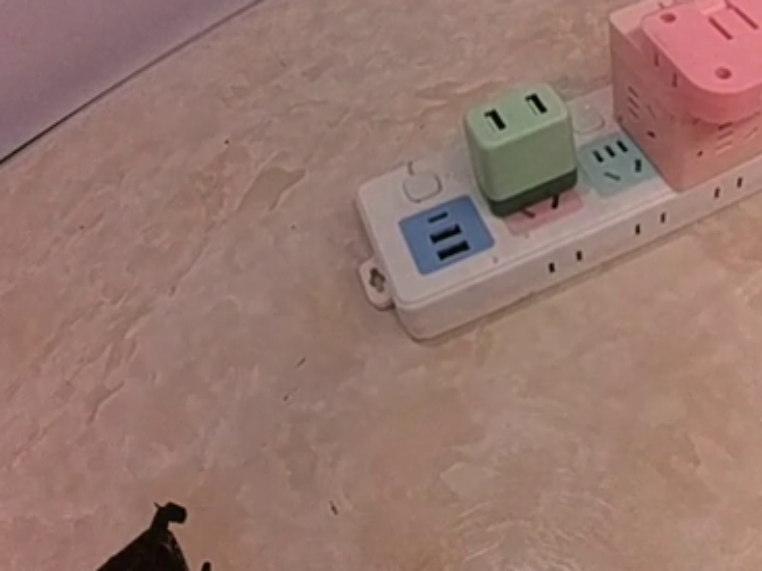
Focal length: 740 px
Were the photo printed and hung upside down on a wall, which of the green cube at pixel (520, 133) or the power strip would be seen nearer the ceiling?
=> the power strip
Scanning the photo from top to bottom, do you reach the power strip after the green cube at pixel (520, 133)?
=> yes
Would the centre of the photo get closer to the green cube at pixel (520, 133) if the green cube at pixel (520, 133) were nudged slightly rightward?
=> no
